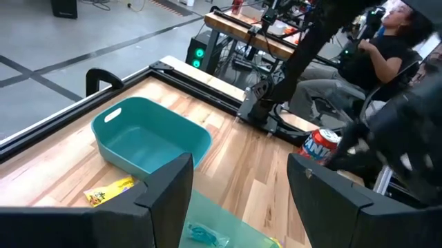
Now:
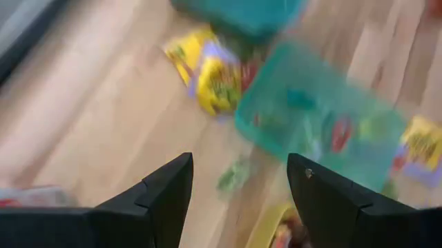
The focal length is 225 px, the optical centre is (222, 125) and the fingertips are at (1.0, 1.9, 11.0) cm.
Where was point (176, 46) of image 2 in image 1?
[98, 191]
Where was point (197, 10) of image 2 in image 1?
[122, 165]
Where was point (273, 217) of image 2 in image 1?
out of view
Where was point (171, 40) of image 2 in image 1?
[95, 187]
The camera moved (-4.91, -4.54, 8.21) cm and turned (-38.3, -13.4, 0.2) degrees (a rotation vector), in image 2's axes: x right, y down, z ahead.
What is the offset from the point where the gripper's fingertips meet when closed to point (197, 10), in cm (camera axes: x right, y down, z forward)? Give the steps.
Match in image 1: (122, 165)
Lens distortion: small
Without the rotation = (122, 165) rotated by (38.3, 13.4, -0.2) degrees = (174, 7)
Shift in x = 174 − 197 = -23 px
Pixels from centre = 174 − 222 = -48 px
Depth = (focal length × move right − pixels from centre × move ahead) / shift = (225 × (-4.91) − (-48) × 8.21) / (-23) = (-1104.75 − (-394.08)) / (-23) = -710.67 / (-23) = 30.9 cm
Right of the camera ≈ -3.5 cm
Down from the camera ≈ -16.0 cm
Offset = (right, down, depth) − fingertips = (-3.5, -16.0, 30.9) − (1.0, 1.9, 11.0) = (-4.5, -17.9, 19.9) cm
Would closing now pinch that exact spot? no
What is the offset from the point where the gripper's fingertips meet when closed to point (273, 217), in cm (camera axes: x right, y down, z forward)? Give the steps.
Match in image 1: out of view, so can't triangulate
Depth ≈ 23.9 cm
Right of the camera = (x − centre x) × depth / focal length = (273 − 222) × 23.9 / 225 = 5.4 cm
Down from the camera = (y − centre y) × depth / focal length = (217 − 125) × 23.9 / 225 = 9.8 cm
Offset = (right, down, depth) − fingertips = (5.4, 9.8, 23.9) − (1.0, 1.9, 11.0) = (4.4, 7.9, 12.9) cm
Would closing now pinch that exact spot? no
